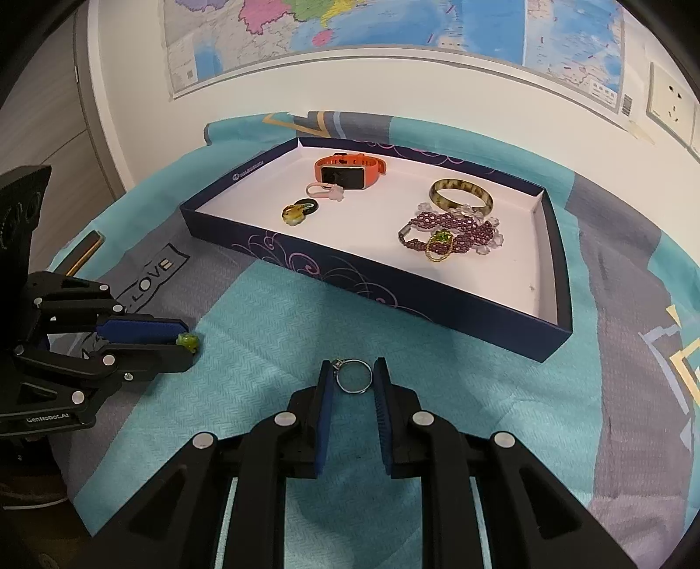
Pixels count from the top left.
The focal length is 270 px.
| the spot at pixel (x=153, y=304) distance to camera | 16 cm |
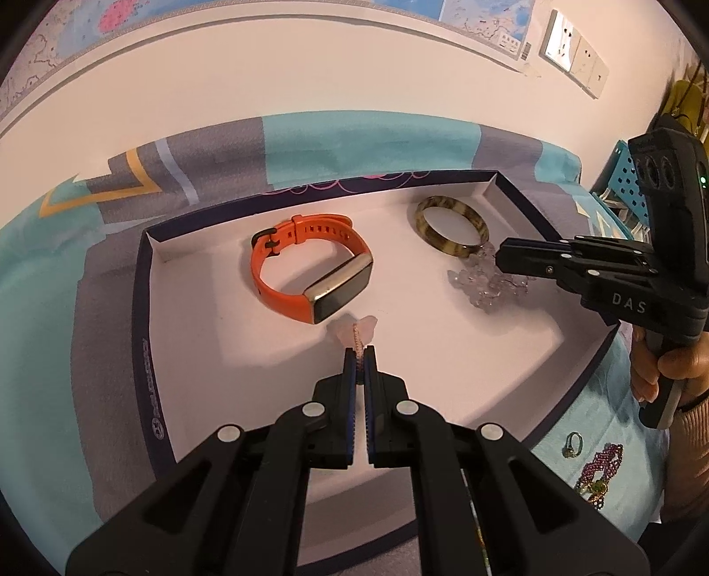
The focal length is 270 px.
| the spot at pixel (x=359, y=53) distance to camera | 17 cm |
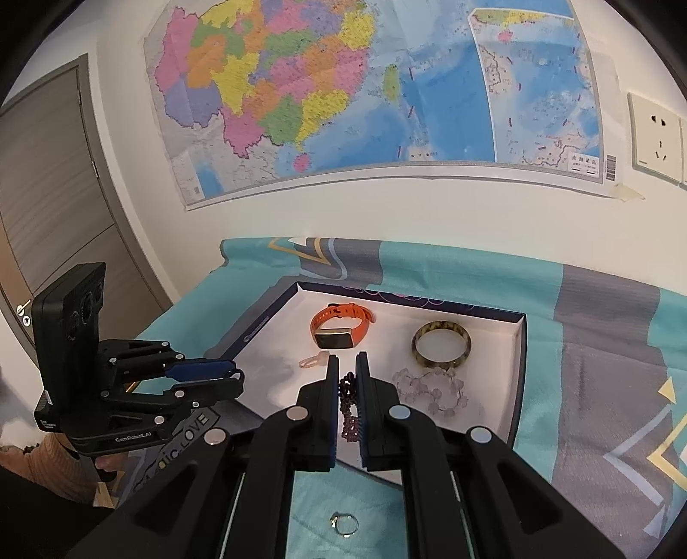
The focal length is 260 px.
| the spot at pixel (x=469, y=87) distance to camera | 19 cm |
